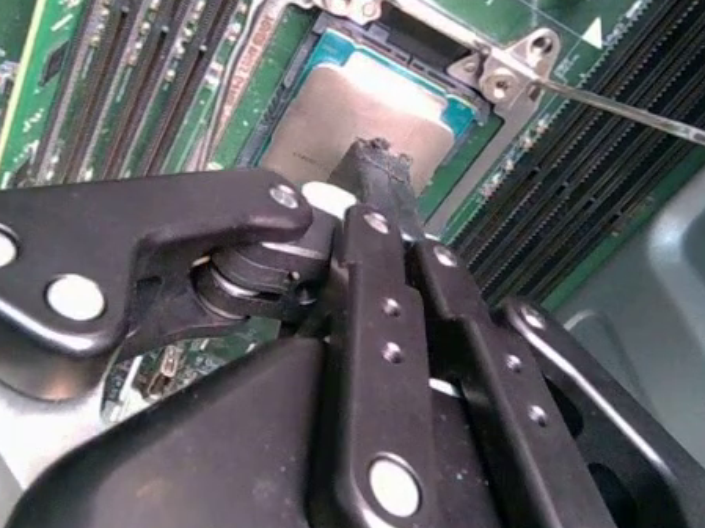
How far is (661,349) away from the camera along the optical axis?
0.173 metres

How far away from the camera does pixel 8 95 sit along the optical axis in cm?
16.0

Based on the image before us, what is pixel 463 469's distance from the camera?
0.083m

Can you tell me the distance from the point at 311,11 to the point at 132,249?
9.3 centimetres

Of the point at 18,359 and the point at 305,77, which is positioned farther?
the point at 305,77

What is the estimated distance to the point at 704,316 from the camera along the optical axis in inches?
6.57

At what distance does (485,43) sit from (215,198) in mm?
86

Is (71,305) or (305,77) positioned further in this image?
(305,77)

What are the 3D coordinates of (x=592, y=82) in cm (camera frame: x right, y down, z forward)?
(6.2, -4.7, 16.0)

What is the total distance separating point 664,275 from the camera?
0.182m

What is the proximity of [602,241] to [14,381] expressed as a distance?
169 mm

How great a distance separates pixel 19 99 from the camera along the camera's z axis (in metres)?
0.128

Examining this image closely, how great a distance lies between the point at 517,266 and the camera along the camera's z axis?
0.198 m

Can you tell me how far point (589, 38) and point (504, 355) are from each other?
9.8 centimetres

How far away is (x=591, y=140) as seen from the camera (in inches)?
6.65

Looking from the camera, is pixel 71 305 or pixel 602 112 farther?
pixel 602 112

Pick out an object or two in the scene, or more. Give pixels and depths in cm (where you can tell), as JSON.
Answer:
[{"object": "thin wire locking lever", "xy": [679, 131]}, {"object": "cpu", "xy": [357, 115], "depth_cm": 15.7}]

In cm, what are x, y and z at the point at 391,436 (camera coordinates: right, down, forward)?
(0.4, 1.9, 7.0)
